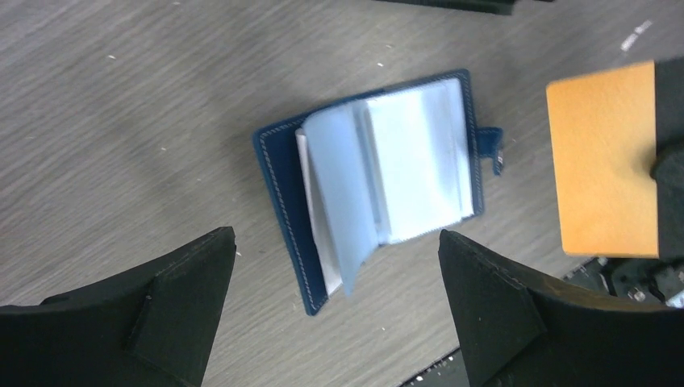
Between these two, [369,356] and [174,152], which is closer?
[174,152]

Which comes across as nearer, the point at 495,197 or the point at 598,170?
the point at 598,170

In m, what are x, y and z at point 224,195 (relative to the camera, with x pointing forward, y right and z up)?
(0.215, -0.072, -0.001)

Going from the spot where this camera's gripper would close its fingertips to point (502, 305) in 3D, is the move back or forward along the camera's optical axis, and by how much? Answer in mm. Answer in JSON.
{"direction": "back", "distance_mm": 58}

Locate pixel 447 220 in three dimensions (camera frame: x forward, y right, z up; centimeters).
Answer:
(24.1, 7.3, -1.8)

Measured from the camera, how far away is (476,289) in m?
0.108

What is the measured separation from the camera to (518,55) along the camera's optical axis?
23.0cm

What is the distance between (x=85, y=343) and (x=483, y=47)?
245mm

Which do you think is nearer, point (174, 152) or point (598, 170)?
point (598, 170)

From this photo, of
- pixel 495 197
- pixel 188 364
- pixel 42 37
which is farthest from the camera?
pixel 495 197

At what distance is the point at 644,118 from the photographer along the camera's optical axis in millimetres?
138

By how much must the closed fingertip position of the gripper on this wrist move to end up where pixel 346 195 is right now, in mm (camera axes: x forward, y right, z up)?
(44, 6, 18)

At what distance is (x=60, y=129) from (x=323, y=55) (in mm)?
150

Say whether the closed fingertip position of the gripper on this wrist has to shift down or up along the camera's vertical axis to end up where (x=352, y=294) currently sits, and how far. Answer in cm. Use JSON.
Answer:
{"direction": "down", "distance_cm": 5.4}

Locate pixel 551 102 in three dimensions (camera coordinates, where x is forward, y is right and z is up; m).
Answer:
(0.151, 0.091, 0.040)

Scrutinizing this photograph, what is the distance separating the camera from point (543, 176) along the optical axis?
26.0 cm

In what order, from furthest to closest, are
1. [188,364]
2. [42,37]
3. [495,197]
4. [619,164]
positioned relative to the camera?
[495,197] > [42,37] > [619,164] > [188,364]

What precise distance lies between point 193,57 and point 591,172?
20.7 centimetres

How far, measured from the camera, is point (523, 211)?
26.5cm

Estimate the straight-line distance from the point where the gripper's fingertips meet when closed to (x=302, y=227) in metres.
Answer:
0.028

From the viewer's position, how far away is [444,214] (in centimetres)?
23.9

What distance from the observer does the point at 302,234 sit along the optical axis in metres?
0.174

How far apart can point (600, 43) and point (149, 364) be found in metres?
0.312

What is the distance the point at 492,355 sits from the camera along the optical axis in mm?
97

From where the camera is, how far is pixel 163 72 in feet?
0.622

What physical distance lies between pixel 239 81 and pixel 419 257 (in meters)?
0.171

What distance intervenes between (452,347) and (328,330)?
10.9 centimetres
